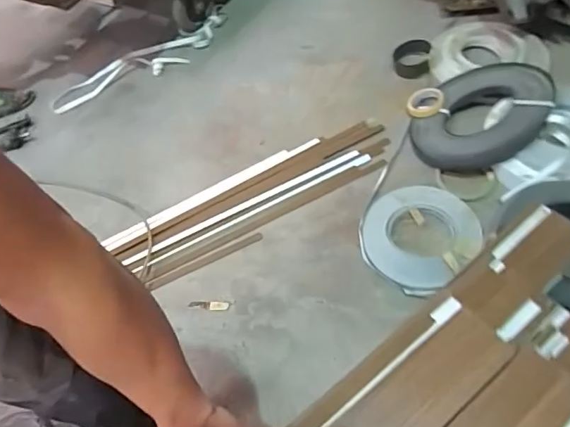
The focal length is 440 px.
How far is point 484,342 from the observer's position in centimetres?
57.7

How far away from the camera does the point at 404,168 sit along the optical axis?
116.0 cm

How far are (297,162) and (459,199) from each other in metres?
0.441

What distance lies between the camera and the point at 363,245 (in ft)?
3.474

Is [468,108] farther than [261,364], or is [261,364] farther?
[468,108]

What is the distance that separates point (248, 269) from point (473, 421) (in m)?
0.664

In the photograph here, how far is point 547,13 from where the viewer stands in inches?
51.76

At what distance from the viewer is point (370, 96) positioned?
4.418 feet

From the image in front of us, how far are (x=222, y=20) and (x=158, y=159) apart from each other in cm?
63.9

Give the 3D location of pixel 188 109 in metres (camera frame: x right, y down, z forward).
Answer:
(-0.307, -0.333, 1.438)

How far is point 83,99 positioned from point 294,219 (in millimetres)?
877

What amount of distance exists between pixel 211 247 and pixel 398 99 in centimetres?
70.0

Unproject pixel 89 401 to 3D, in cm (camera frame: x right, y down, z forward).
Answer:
(-27.3, 26.3, 61.8)

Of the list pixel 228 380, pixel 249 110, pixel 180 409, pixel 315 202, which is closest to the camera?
pixel 180 409

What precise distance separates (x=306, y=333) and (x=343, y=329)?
83mm

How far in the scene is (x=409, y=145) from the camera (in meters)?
1.198

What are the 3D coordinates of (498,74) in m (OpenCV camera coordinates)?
(0.590, -0.385, 1.202)

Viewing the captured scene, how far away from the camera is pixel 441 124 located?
1217 mm

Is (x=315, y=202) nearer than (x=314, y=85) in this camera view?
Yes

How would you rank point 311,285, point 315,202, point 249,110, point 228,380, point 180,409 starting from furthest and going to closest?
point 249,110 → point 315,202 → point 311,285 → point 228,380 → point 180,409

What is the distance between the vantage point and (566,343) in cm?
64.0

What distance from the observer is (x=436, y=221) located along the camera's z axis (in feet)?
3.492
